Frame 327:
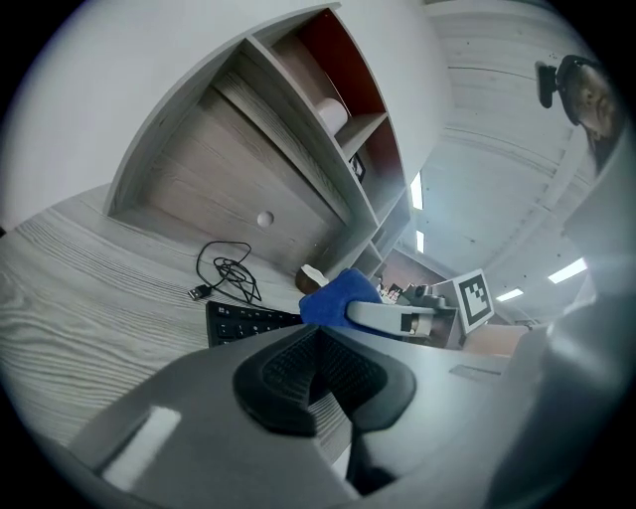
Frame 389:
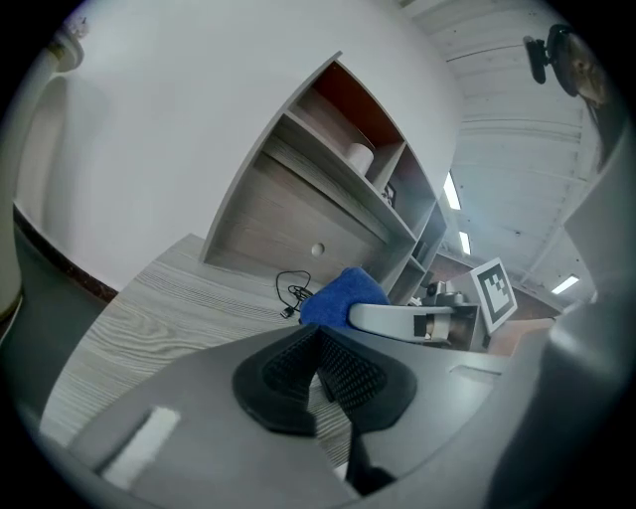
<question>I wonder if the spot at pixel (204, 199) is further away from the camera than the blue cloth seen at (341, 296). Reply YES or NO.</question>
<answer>YES</answer>
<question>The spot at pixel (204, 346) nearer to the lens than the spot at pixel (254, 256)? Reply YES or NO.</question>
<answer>YES</answer>
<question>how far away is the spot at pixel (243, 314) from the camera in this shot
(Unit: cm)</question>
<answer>The camera is separated from the spot at pixel (243, 314) by 20.7 centimeters.</answer>
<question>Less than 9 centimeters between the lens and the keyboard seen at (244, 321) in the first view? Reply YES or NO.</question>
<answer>NO</answer>
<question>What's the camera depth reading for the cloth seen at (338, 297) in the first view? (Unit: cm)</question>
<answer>The z-distance from the camera to the cloth seen at (338, 297) in the first view is 18.7 centimeters.</answer>
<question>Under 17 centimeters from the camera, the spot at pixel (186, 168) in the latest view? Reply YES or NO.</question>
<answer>NO</answer>
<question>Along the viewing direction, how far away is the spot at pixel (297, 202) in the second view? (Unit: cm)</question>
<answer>Along the camera's viewing axis, the spot at pixel (297, 202) in the second view is 43.6 centimeters out.</answer>
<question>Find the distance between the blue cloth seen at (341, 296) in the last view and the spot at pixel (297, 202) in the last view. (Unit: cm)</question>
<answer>In the real scene, the blue cloth seen at (341, 296) in the last view and the spot at pixel (297, 202) in the last view are separated by 35.0 centimeters, point to point.</answer>
